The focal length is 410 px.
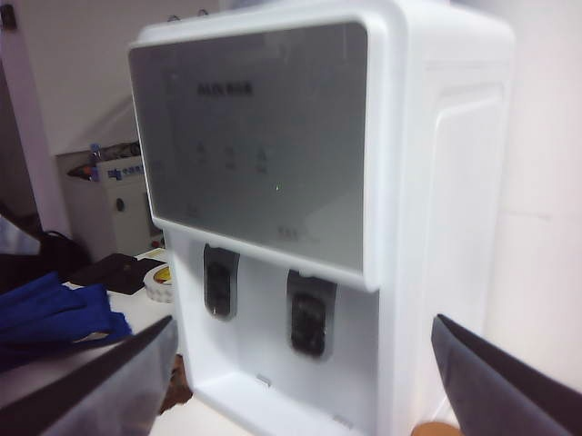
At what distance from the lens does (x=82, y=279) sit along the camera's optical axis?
0.745m

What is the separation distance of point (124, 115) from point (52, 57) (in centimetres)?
40.2

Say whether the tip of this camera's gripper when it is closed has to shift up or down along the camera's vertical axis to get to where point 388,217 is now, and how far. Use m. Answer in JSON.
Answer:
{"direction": "up", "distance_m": 0.037}

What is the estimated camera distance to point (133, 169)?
1775mm

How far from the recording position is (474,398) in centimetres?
7.2

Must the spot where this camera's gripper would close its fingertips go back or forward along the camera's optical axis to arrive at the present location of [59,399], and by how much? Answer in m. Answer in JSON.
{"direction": "back", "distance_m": 0.025}

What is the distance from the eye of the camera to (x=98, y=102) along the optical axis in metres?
2.044

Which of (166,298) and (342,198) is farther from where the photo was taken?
(166,298)

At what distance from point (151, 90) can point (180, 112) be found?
0.036 metres

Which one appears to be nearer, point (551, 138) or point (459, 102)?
point (459, 102)

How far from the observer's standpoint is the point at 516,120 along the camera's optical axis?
16.50 inches

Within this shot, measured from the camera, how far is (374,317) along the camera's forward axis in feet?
1.049

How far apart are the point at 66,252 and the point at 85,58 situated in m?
0.927

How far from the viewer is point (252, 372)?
0.474m

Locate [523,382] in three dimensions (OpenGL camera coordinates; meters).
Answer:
(0.038, -0.028, -0.069)

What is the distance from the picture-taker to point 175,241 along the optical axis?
1.346 ft

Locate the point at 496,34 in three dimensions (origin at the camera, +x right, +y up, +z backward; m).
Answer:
(0.165, 0.150, -0.341)

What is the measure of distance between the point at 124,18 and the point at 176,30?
2.098 metres

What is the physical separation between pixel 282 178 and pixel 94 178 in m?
1.691

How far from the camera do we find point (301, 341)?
1.089 ft

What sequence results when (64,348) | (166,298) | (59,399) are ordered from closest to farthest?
(59,399) → (64,348) → (166,298)

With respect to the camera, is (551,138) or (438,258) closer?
(438,258)

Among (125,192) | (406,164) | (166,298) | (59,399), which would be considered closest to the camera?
(59,399)

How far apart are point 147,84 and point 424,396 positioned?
0.347 metres

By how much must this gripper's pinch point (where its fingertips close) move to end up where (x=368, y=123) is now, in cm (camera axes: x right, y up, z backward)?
(5.0, 9.0, -13.7)

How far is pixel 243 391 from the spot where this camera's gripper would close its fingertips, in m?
0.395

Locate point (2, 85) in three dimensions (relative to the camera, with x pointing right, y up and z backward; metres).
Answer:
(-1.454, 0.651, -2.043)
